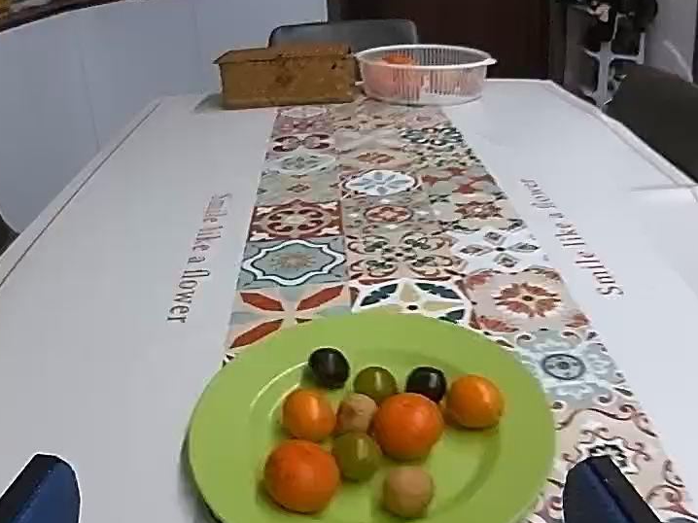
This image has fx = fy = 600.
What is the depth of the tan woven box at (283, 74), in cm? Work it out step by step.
Physical size ≈ 24.4 cm
Opposite edges: (221, 78), (353, 71)
Size in the image = √((353 − 221)² + (78 − 71)²) = 132 px
Distance = focal length × physical size / size in the image = 600 × 24.4 / 132 = 110.9 cm
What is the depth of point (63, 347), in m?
0.463
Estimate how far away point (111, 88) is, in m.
1.932
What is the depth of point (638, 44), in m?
1.869
